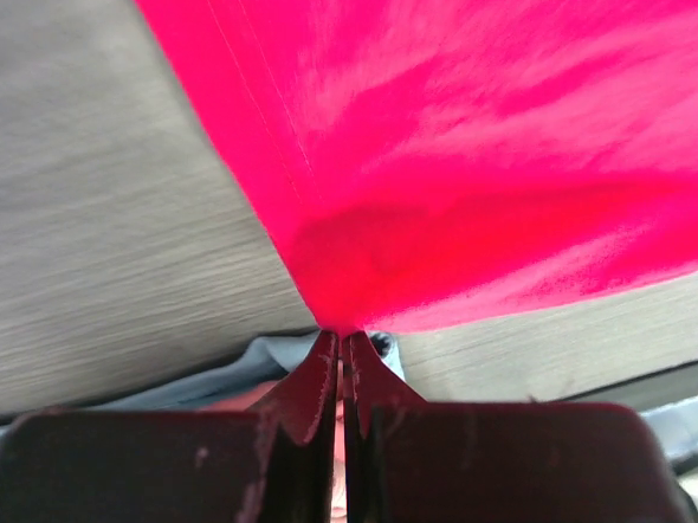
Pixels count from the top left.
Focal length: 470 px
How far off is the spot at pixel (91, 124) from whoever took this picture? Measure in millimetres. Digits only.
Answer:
119
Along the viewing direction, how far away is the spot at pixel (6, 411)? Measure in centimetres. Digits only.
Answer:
21.9
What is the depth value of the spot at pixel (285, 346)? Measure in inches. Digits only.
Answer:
8.3
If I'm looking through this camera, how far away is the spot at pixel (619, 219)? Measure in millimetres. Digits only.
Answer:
185
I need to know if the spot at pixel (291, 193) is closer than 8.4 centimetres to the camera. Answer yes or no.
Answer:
No.
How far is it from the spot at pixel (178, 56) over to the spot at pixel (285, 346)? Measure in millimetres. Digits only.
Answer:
134
